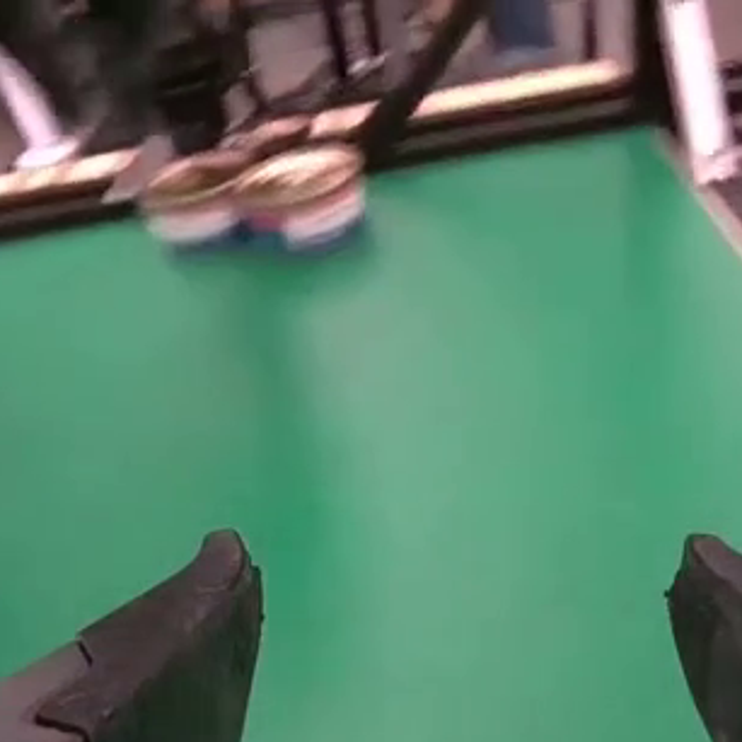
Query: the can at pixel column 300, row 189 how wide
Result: 8.5 centimeters.
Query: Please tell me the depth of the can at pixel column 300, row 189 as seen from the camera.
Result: 51.8 centimeters.
